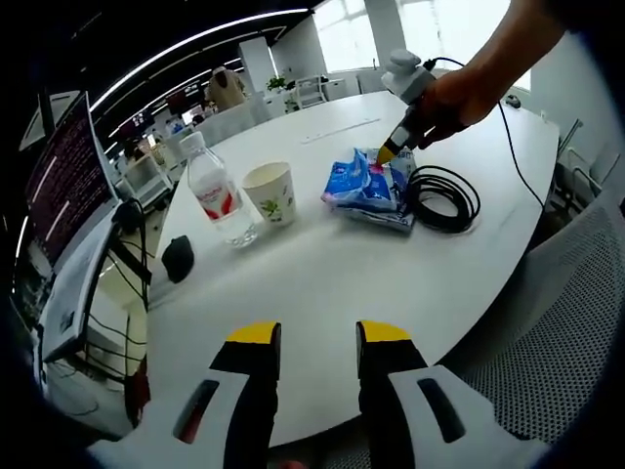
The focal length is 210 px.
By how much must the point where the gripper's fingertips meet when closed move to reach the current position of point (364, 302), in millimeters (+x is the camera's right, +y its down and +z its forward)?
(49, 19, 71)

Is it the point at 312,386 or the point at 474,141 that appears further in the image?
the point at 474,141

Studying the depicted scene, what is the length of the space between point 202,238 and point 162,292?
12.6cm

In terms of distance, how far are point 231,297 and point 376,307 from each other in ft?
0.562

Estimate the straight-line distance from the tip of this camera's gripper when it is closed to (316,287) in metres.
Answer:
0.097

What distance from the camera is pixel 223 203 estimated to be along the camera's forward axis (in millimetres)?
239

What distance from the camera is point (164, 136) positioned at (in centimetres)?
247.6

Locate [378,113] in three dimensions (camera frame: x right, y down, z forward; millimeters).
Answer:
(224, -445, 659)

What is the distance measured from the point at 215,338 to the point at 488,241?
35.6cm

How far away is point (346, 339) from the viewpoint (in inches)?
6.79

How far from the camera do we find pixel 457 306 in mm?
162

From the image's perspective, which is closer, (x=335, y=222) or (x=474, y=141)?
(x=335, y=222)

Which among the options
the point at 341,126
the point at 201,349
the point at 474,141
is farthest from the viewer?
the point at 341,126

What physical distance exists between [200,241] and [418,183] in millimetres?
378

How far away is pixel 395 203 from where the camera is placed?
0.865ft

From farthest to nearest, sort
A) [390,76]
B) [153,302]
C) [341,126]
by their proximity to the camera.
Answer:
[341,126]
[153,302]
[390,76]

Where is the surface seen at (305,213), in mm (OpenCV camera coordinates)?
(-21, -30, 319)

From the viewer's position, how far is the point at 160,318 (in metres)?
0.226

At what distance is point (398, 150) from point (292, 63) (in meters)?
5.934

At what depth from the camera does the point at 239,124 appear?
3.308 feet

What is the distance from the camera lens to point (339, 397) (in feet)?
0.440

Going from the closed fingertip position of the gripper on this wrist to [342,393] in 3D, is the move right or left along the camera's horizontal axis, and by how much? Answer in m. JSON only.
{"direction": "right", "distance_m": 0.023}

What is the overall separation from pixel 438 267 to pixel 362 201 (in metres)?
0.126

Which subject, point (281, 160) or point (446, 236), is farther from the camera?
point (281, 160)

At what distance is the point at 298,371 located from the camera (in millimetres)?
158

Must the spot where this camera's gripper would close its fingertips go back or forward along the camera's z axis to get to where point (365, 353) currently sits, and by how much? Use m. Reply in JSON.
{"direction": "back", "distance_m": 0.042}

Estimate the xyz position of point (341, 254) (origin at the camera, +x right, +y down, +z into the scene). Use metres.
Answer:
(0.027, 0.026, 0.246)
